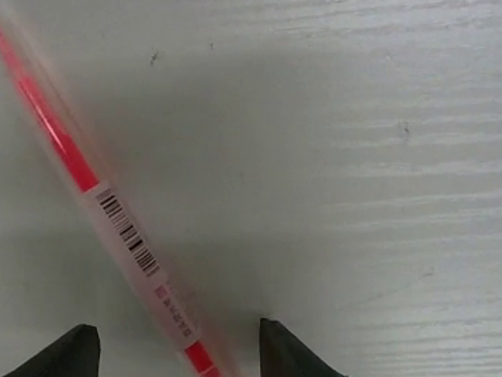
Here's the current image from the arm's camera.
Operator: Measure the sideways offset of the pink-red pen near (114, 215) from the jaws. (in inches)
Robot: Left: 0.7 inches.
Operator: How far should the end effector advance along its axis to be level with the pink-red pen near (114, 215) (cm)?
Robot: 2.3 centimeters.
